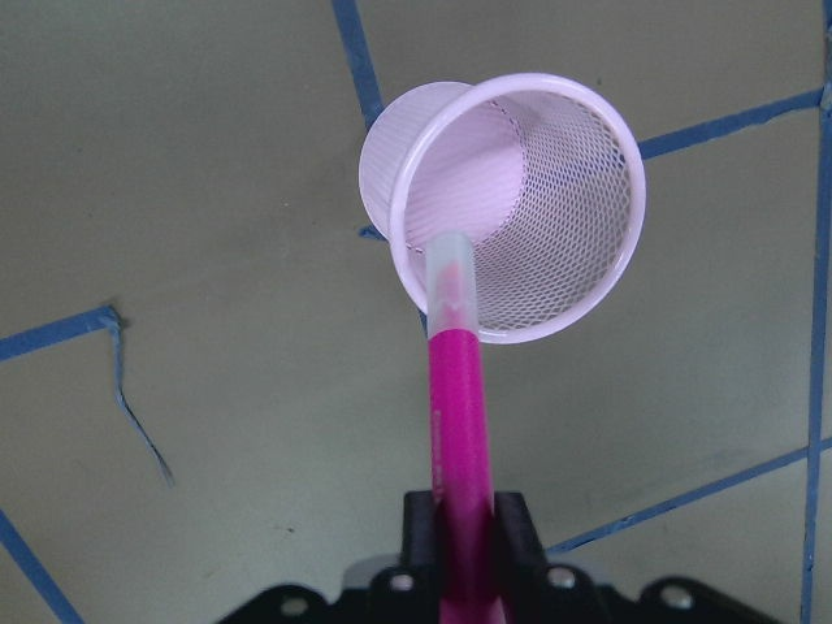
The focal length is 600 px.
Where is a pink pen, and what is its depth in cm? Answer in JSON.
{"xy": [463, 493], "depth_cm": 14.7}
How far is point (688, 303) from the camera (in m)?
0.35
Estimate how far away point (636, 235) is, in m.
0.21
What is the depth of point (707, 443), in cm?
39.8
